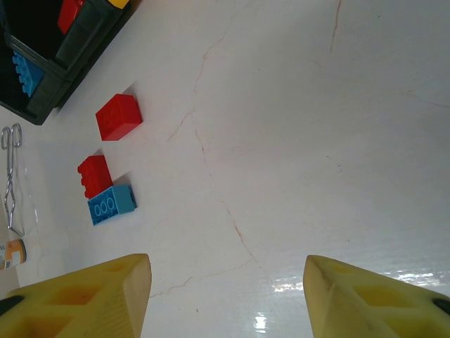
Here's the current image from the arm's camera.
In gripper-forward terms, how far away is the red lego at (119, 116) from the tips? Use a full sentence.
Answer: Along the tool axis, the red lego at (119, 116) sits beyond the tool tip by 7.6 in.
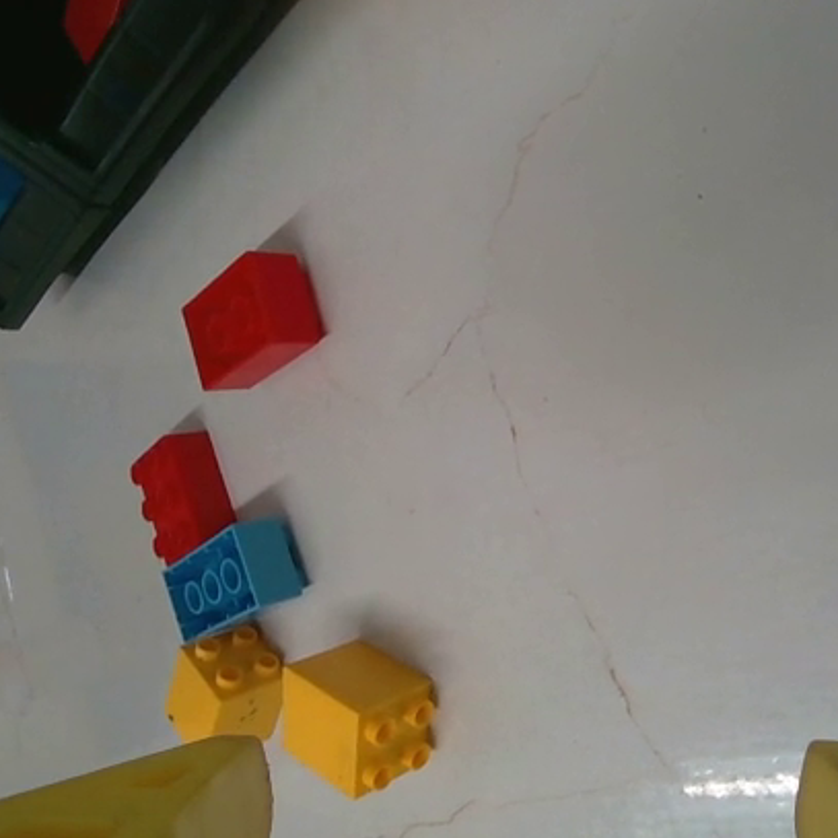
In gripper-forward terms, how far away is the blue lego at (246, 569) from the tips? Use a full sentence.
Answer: Along the tool axis, the blue lego at (246, 569) sits beyond the tool tip by 6.8 in.
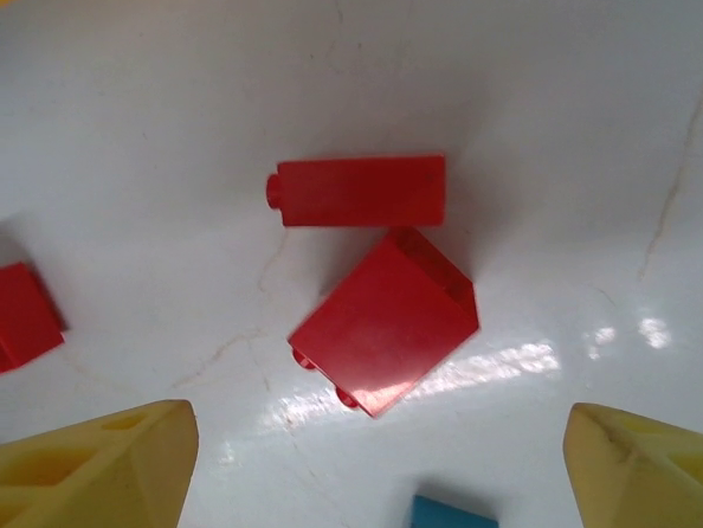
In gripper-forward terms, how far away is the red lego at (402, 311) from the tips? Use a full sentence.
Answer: Along the tool axis, the red lego at (402, 311) sits beyond the tool tip by 1.0 in.
